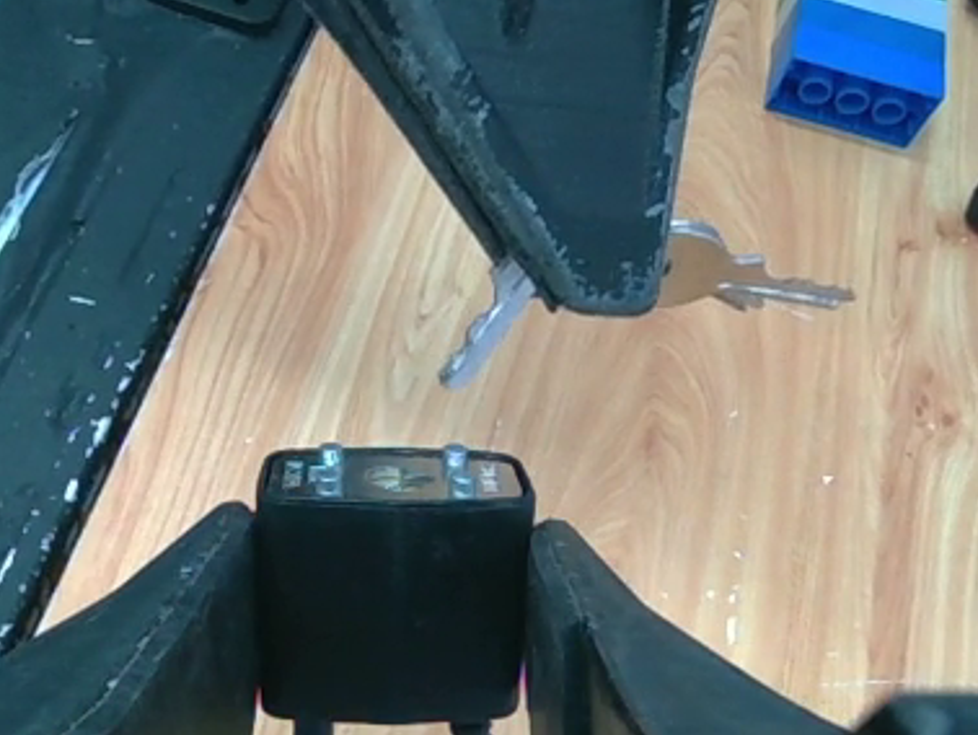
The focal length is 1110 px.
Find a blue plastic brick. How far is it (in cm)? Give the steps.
Position in the image: (857, 50)
Edge pixels: (779, 15), (946, 39)
Size in the image = sqrt((946 - 779)^2 + (39 - 15)^2) = 169 px
Real size: about 7.0 cm
Distance = focal length * real size / size in the image = 1110 * 7.0 / 169 = 46.0 cm
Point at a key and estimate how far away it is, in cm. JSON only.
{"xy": [705, 273], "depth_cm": 14.5}
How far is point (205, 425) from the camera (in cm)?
37.6
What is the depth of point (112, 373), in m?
0.38
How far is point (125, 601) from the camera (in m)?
0.11
